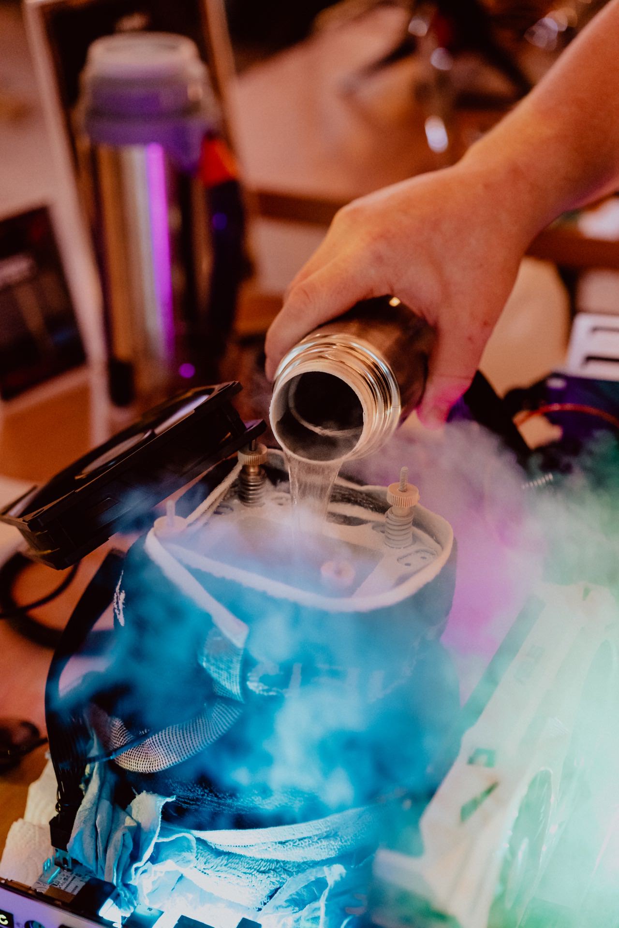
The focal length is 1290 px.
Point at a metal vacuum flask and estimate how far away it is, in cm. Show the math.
Location: (160, 210)
Edge pixels: (143, 33), (173, 389)
Size in the image = √((173 − 143)² + (389 − 33)²) = 357 px
Physical size ≈ 29.5 cm
Depth = focal length × physical size / size in the image = 1290 × 29.5 / 357 = 106.6 cm
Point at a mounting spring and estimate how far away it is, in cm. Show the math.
Location: (400, 511)
Edge pixels: (396, 546), (405, 467)
Size in the image = √((405 − 396)² + (546 − 467)²) = 80 px
Physical size ≈ 3.8 cm
Depth = focal length × physical size / size in the image = 1290 × 3.8 / 80 = 61.3 cm
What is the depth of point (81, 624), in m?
0.654
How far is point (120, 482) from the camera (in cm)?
62.1
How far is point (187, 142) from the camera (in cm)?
103.2
